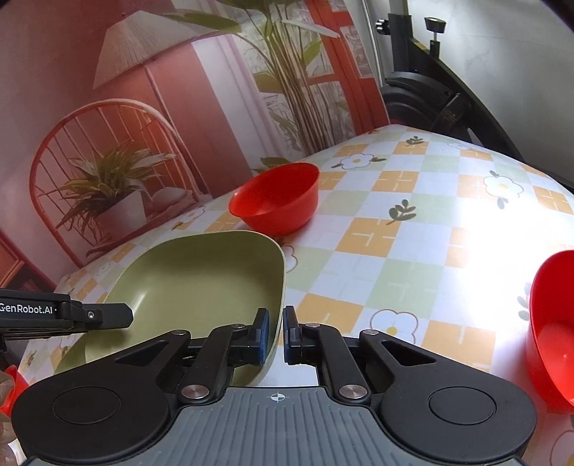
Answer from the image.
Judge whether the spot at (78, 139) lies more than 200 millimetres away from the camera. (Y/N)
Y.
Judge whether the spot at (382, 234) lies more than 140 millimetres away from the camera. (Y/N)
Y.
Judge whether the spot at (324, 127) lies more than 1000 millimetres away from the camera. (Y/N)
N.
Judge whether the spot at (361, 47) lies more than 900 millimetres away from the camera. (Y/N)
N.
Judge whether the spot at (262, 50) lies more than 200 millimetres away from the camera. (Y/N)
Y.
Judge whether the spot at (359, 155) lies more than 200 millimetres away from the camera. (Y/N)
Y.
